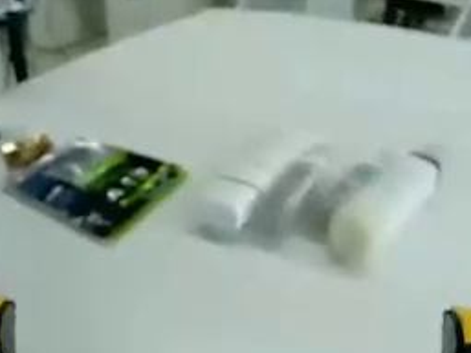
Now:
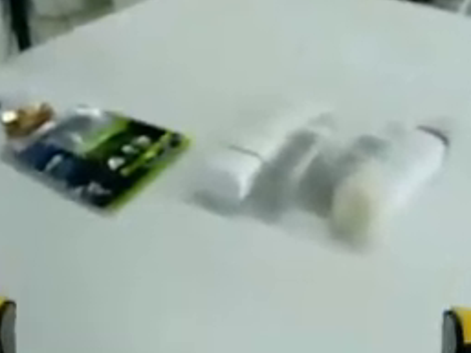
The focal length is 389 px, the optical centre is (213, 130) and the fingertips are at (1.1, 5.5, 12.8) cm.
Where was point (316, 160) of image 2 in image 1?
[311, 189]
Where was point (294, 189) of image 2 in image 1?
[290, 217]
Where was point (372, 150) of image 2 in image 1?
[367, 178]
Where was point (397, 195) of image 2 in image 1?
[392, 220]
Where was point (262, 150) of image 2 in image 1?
[258, 181]
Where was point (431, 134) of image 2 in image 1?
[424, 159]
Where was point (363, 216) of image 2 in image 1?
[360, 243]
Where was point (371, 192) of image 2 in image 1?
[366, 220]
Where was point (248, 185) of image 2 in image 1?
[245, 215]
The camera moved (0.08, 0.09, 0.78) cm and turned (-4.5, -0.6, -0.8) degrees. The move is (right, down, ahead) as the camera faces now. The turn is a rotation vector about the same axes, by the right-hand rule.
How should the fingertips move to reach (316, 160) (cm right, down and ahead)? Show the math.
Match in image 1: (311, 189)
Lens distortion: small
Corrected for the turn = (311, 189) rotated by (4.5, 0.6, 0.8) degrees = (314, 160)
Shift in x = 314 - 316 = -2 px, too small to triangulate
Depth ≈ 29.8 cm
Right of the camera ≈ 8.1 cm
Down from the camera ≈ 2.3 cm
From the fingertips = (right, down, depth) - fingertips = (8.1, 2.3, 29.8) - (1.1, 5.5, 12.8) = (7.0, -3.2, 17.0) cm
Between the fingers? no
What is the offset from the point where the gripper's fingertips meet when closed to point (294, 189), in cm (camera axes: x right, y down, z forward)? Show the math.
Match in image 1: (290, 217)
Lens distortion: small
Corrected for the turn = (290, 217) rotated by (4.5, 0.6, 0.8) degrees = (292, 187)
Shift in x = 292 - 294 = -2 px, too small to triangulate
Depth ≈ 27.5 cm
Right of the camera = (x - centre x) · depth / focal length = (294 - 213) · 27.5 / 389 = 5.7 cm
Down from the camera = (y - centre y) · depth / focal length = (189 - 130) · 27.5 / 389 = 4.2 cm
From the fingertips = (right, down, depth) - fingertips = (5.7, 4.2, 27.5) - (1.1, 5.5, 12.8) = (4.6, -1.3, 14.7) cm
Between the fingers? no
